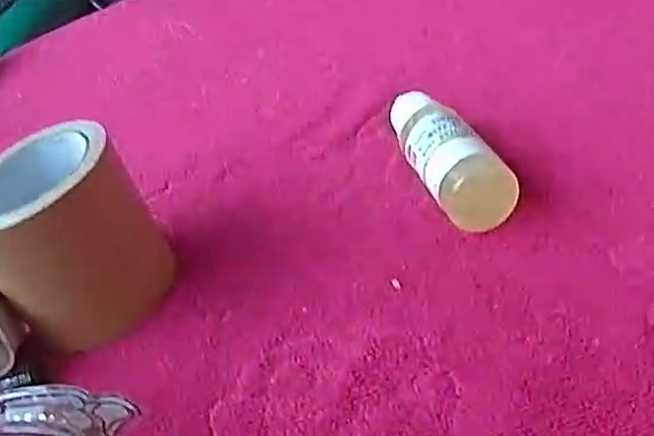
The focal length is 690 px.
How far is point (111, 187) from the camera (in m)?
0.170
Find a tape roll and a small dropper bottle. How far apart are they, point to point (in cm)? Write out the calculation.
Tape roll: at (53, 220), depth ~ 15.8 cm
Small dropper bottle: at (455, 165), depth ~ 17.1 cm
Offset across the image ~ 10.2 cm
Depth offset = 17.1 - 15.8 = 1.3 cm
Total distance = sqrt(offset across the image**2 + depth offset**2) = sqrt(10.2**2 + 1.3**2) = 10.3 cm
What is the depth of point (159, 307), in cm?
19.1
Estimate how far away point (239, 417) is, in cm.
15.8
